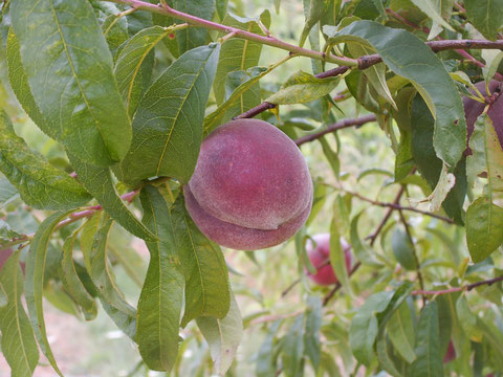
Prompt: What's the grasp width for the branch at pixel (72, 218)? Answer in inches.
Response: 0.2

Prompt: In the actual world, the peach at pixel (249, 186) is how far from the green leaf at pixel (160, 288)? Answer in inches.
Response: 2.9

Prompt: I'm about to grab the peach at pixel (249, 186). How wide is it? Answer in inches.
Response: 2.7

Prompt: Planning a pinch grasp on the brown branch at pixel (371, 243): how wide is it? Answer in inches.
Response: 0.3

